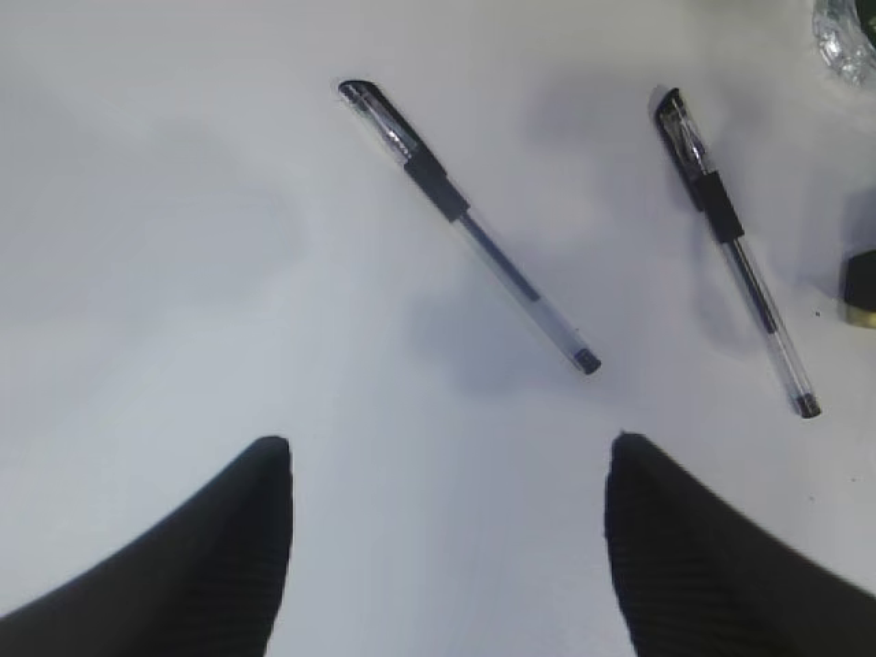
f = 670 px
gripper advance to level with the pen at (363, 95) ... 17.2 cm
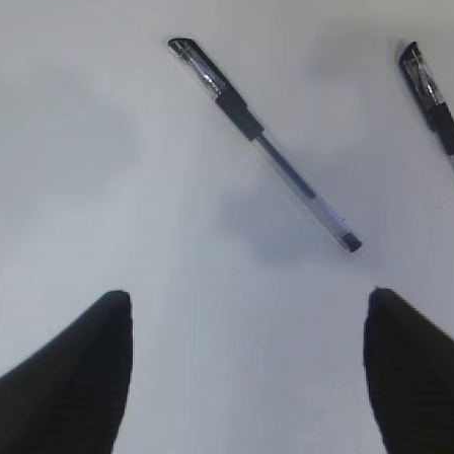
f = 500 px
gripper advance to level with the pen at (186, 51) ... 17.9 cm
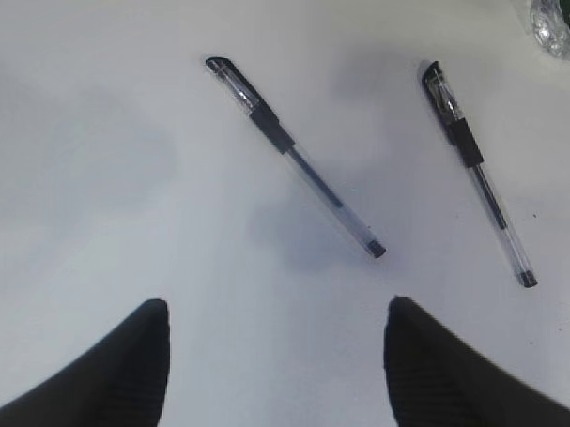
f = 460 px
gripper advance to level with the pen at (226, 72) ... 17.2 cm
